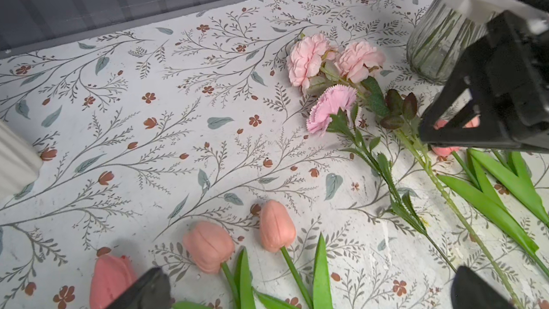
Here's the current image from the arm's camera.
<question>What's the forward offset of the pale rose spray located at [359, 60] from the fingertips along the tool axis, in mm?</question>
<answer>Roughly 304 mm.</answer>
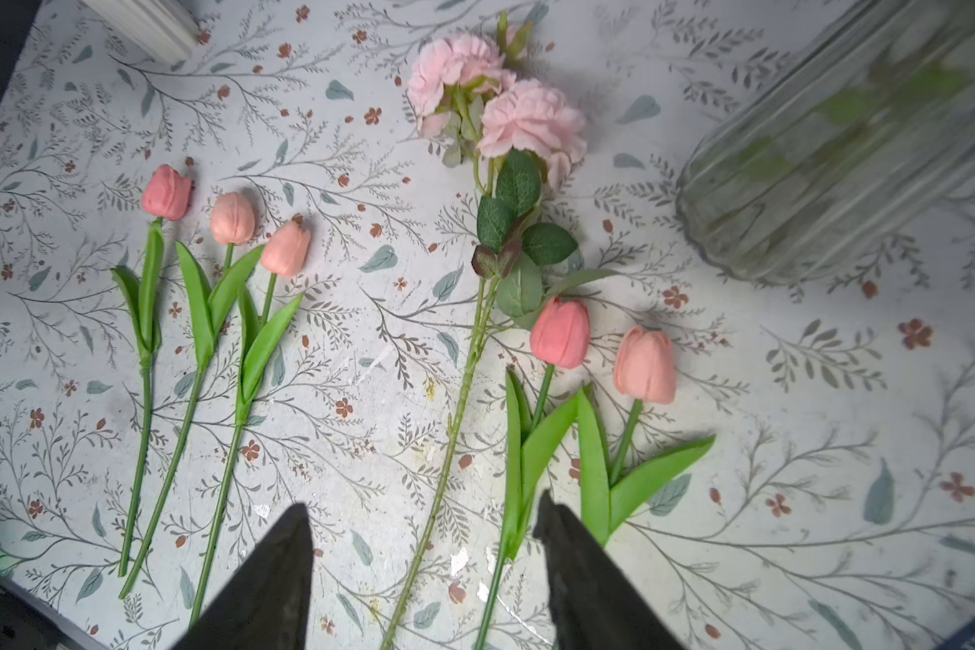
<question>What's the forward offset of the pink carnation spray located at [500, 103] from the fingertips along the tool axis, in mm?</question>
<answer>Roughly 246 mm.</answer>
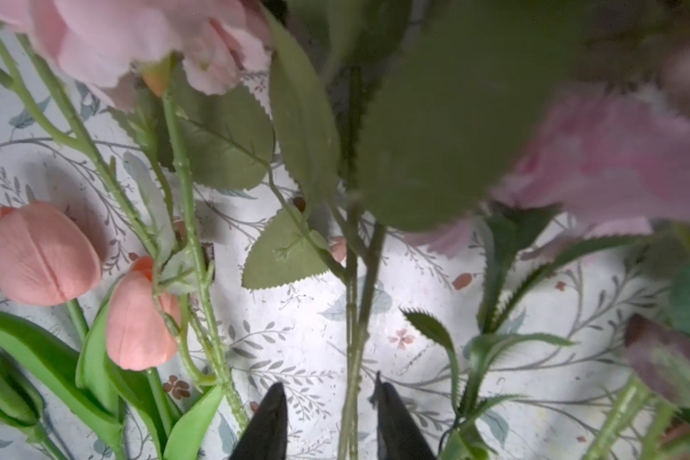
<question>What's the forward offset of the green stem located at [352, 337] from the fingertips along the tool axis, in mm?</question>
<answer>Roughly 39 mm.</answer>
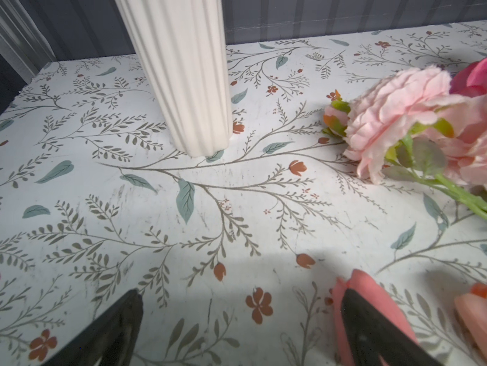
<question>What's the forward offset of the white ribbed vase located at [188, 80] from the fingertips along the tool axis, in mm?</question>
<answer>Roughly 84 mm.</answer>
